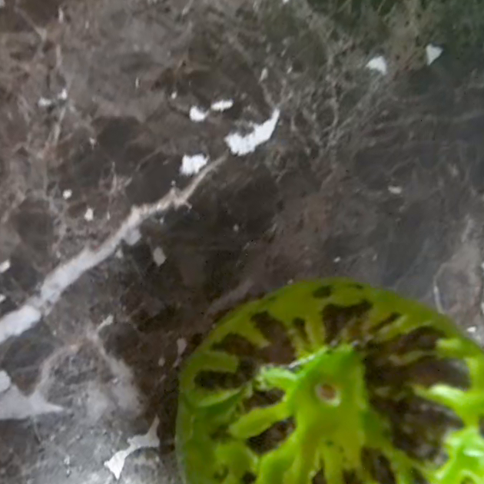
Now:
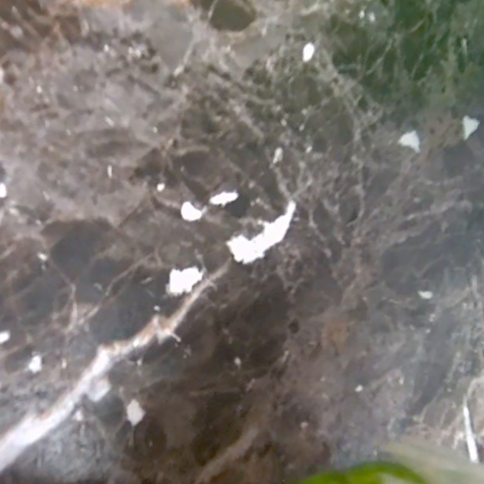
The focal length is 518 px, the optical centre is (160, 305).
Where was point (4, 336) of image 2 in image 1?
[67, 193]
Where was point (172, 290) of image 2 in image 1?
[184, 170]
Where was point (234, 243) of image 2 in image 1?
[231, 139]
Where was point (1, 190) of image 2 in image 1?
[64, 94]
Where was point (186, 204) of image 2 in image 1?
[193, 109]
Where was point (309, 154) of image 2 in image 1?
[289, 73]
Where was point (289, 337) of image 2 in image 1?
[276, 213]
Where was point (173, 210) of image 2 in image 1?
[183, 112]
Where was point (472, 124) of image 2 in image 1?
[435, 51]
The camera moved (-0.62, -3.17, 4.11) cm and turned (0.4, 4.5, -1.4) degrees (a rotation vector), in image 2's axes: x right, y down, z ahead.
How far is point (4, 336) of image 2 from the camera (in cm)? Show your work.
Match in image 1: (67, 193)
Lens distortion: small, but non-square pixels can throw off triangulation
Depth by eye ≈ 9.0 cm
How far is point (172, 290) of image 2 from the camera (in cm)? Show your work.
Match in image 1: (184, 170)
Lens distortion: small, but non-square pixels can throw off triangulation
Depth by eye ≈ 10.6 cm
